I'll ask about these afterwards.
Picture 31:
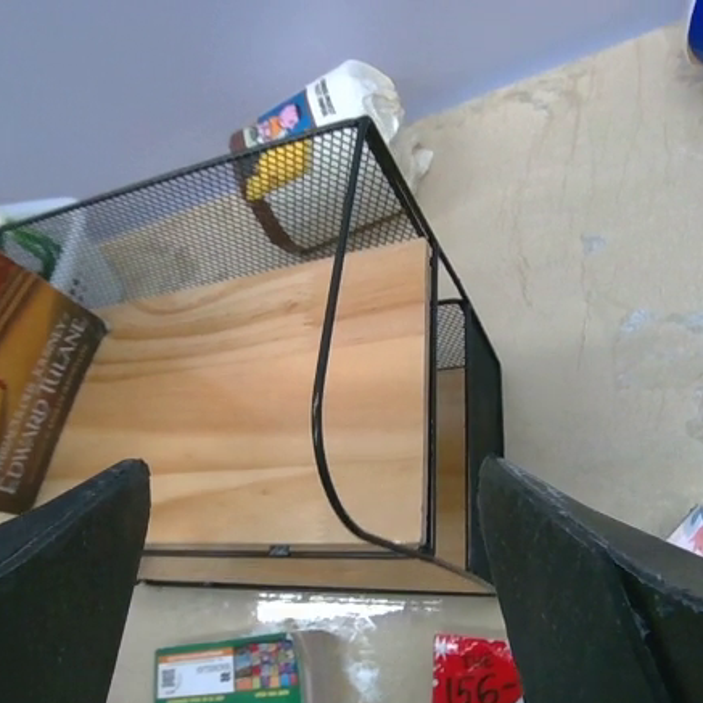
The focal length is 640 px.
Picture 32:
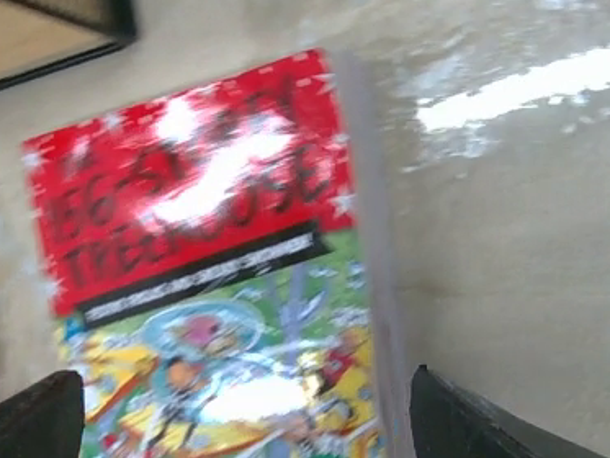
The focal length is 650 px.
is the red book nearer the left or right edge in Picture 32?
left

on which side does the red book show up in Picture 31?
right

